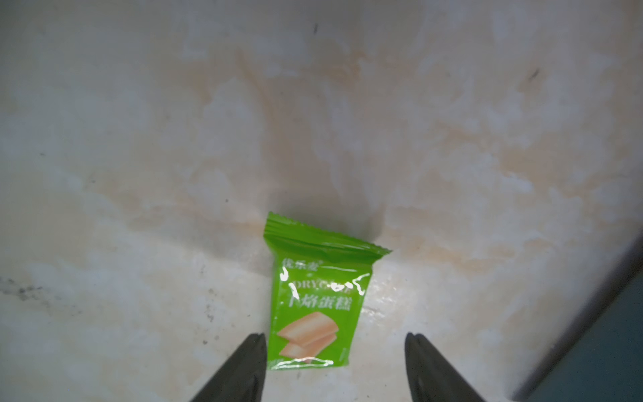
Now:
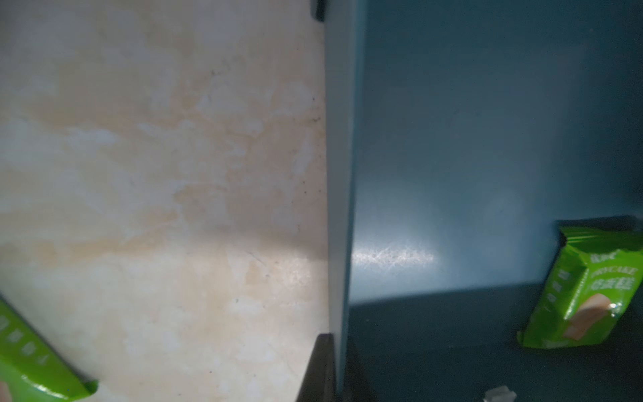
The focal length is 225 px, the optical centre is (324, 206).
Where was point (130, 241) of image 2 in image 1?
[470, 260]
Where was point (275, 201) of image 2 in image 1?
[577, 270]
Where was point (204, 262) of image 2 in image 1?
[497, 294]
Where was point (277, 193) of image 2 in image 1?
[583, 265]
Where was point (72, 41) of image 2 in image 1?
[566, 124]
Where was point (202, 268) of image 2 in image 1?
[492, 297]
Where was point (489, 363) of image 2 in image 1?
out of view
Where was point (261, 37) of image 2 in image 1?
out of view
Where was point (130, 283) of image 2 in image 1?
[440, 289]
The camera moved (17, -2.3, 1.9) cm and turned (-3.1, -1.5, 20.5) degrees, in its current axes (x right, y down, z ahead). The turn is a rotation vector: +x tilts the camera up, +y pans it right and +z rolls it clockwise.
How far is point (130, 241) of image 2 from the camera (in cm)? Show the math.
Match in image 1: (470, 260)
Lens distortion: small
With the camera's turn undone = (470, 260) rotated by (3.1, 1.5, -20.5) degrees = (485, 192)
Disparity in x = 485 − 130 = 355 px
Pixels from centre = 485 − 324 = 161 px
Depth = (focal length × move right − pixels from centre × move ahead) ÷ disparity = (225 × 17 − 161 × 1.9) ÷ 355 = (3825 − 305.9) ÷ 355 = 3519.1 ÷ 355 = 9.9 cm
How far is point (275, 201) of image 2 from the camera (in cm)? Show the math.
Match in image 1: (577, 270)
Lens distortion: small
With the camera's turn undone = (577, 270) rotated by (3.1, 1.5, -20.5) degrees = (594, 163)
Disparity in x = 594 − 275 = 319 px
Pixels from centre = 594 − 324 = 270 px
Depth = (focal length × move right − pixels from centre × move ahead) ÷ disparity = (225 × 17 − 270 × 1.9) ÷ 319 = (3825 − 513) ÷ 319 = 3312 ÷ 319 = 10.4 cm
